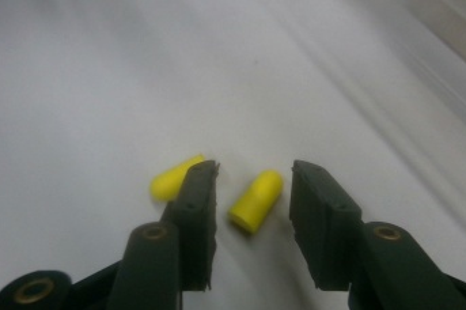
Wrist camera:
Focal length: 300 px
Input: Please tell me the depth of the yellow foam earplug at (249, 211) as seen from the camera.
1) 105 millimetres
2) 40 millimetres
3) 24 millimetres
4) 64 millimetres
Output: 1) 105 millimetres
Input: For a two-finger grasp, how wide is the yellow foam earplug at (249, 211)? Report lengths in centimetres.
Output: 1.1 centimetres
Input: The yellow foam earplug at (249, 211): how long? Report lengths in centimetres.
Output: 2.5 centimetres
